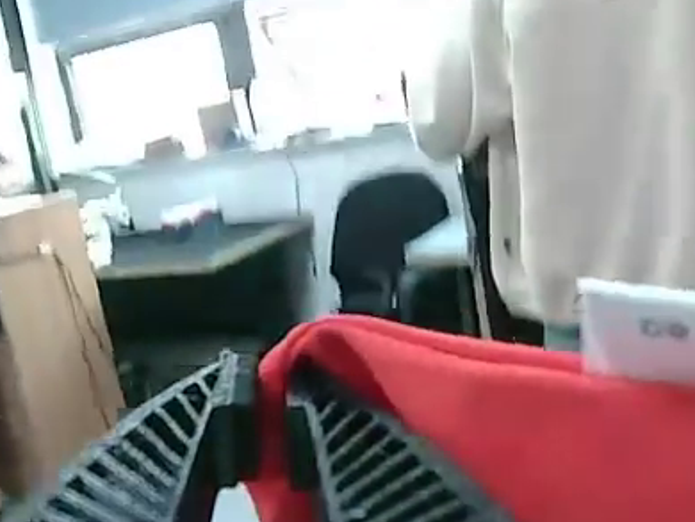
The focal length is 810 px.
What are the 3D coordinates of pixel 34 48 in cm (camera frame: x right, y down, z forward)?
(-123.8, -84.0, 311.8)

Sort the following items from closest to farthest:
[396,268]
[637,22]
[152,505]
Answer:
[152,505] < [637,22] < [396,268]

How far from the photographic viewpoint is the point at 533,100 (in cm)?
104.8

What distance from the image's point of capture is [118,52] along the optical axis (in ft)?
9.84

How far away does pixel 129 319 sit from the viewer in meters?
2.47

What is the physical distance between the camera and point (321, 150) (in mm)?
2584

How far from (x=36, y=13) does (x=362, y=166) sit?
1.56 metres

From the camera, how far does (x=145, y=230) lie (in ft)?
9.26

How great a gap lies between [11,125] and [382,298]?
180.9 centimetres

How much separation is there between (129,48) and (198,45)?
31.1 cm

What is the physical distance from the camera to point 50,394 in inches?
79.03

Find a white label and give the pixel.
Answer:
[662, 332]

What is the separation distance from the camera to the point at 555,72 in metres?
1.03

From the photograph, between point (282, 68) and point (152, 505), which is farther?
point (282, 68)

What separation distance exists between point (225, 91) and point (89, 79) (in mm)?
619

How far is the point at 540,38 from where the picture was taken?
1022mm

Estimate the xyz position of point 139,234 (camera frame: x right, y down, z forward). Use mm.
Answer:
(-718, -92, 2761)

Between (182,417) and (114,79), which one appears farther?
(114,79)
